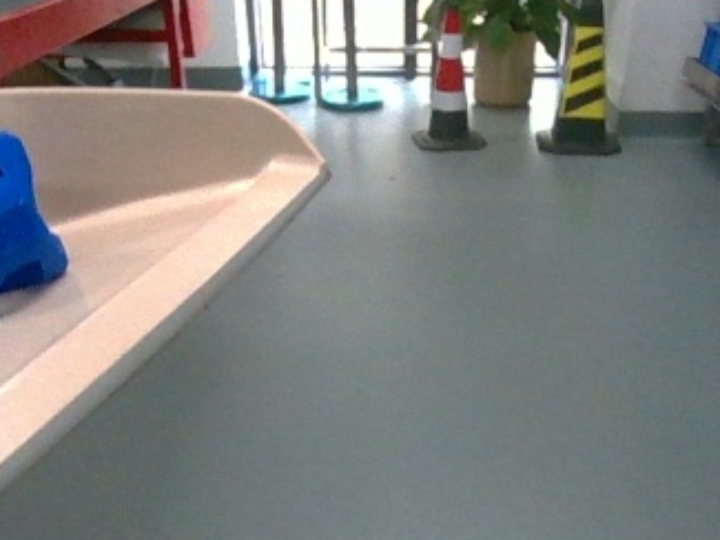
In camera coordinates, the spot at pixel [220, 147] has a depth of 34 cm.
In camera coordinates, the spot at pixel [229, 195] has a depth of 33 cm.
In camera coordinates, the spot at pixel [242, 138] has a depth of 34 cm.
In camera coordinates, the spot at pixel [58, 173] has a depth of 34 cm.
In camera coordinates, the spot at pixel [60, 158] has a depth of 34 cm.
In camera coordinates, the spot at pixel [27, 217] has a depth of 28 cm.
